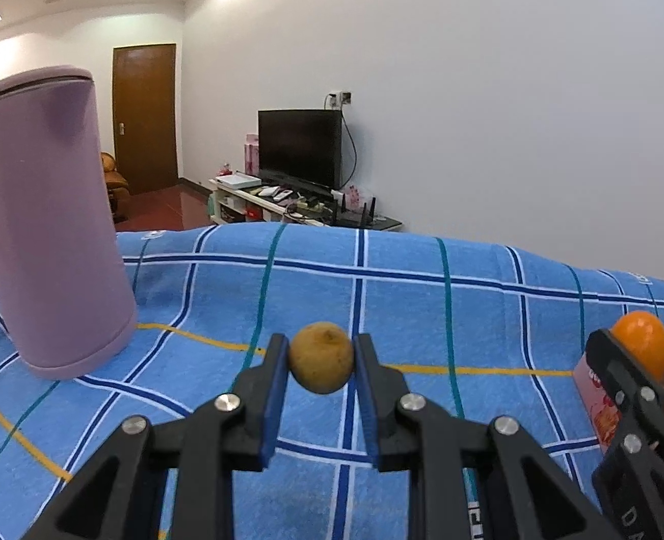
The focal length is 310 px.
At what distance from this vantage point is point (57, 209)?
146 mm

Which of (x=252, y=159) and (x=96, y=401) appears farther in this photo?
(x=252, y=159)

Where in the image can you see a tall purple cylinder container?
(47, 217)

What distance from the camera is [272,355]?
4.06 inches

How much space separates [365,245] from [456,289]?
3.62 inches

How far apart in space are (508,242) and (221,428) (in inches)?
54.37

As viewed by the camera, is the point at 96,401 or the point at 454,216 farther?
the point at 454,216

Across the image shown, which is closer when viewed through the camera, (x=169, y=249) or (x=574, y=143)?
(x=169, y=249)

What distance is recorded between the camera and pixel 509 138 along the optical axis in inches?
41.06

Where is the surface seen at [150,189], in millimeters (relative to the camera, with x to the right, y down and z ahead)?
(-2429, -1080, 3587)

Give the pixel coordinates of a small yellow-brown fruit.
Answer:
(322,358)

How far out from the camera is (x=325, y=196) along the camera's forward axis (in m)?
1.630

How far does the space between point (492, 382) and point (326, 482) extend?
149mm

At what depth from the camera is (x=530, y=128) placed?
0.965m

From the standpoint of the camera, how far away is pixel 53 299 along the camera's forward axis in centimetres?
15.7

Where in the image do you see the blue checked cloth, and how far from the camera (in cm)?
(431, 304), 25.2 cm

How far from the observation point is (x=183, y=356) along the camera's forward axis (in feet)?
0.703

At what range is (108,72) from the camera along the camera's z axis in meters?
2.519

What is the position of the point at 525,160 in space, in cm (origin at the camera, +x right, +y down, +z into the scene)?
(78.6, -43.5, 102.9)

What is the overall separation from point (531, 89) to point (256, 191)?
1648 mm
